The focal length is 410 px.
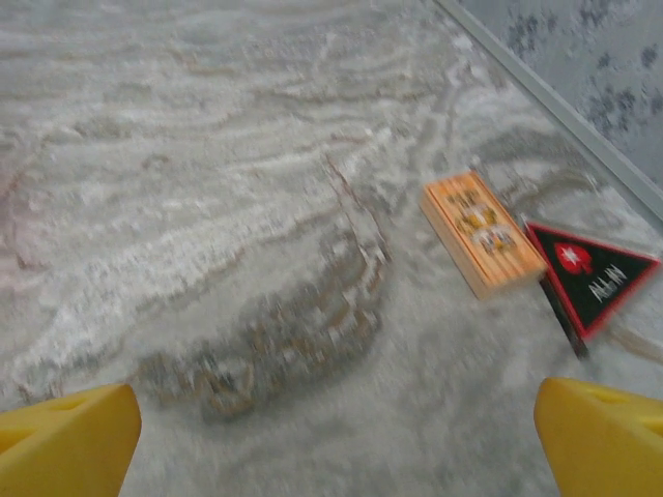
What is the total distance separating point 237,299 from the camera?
0.177 meters

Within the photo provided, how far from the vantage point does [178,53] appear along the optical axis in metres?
0.294

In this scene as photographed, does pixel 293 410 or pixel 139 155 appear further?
pixel 139 155

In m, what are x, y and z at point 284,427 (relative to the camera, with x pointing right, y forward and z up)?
(-0.018, 0.147, -0.065)

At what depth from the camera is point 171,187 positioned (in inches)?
8.53

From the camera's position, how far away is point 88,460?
0.077 m

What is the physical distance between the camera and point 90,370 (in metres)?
0.160

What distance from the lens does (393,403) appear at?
0.151m

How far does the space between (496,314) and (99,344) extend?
167mm

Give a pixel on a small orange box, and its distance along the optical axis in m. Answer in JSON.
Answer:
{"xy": [482, 233], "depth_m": 0.179}

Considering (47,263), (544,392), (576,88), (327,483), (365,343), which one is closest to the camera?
(544,392)

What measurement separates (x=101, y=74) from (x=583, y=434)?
0.332 metres

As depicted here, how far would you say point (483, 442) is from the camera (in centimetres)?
14.3

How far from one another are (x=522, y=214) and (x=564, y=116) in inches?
7.49

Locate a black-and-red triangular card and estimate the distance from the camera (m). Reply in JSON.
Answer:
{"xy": [591, 274], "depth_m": 0.174}

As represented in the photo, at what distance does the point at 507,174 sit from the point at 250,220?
140 mm

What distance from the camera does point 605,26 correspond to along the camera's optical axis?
280 mm

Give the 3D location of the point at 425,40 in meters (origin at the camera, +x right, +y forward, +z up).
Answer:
(0.069, 0.299, 0.155)

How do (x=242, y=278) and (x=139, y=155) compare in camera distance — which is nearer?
(x=242, y=278)
